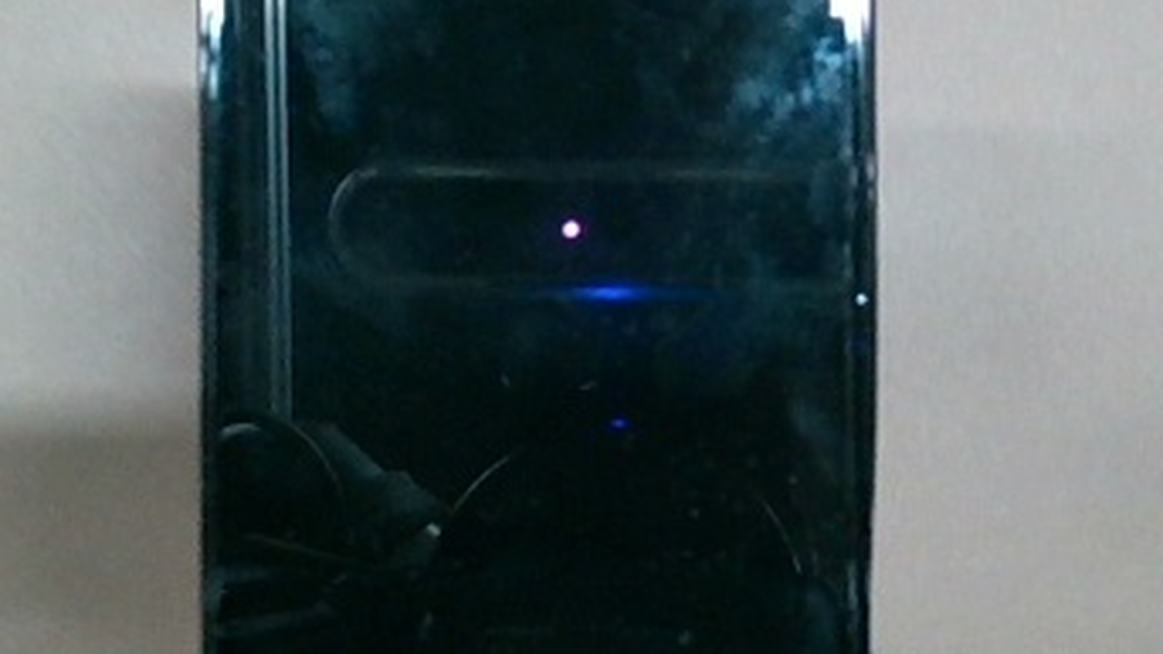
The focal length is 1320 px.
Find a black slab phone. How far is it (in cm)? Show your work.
Location: (537, 144)
Edges: (203, 435), (868, 431)
Apparent size = sqrt((868 - 203)^2 + (435 - 431)^2) = 665 px
Real size: about 7.0 cm
Distance = focal length * real size / apparent size = 1320 * 7.0 / 665 = 13.9 cm
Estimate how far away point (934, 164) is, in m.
0.244
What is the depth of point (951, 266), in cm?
24.3
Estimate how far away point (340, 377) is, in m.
0.137
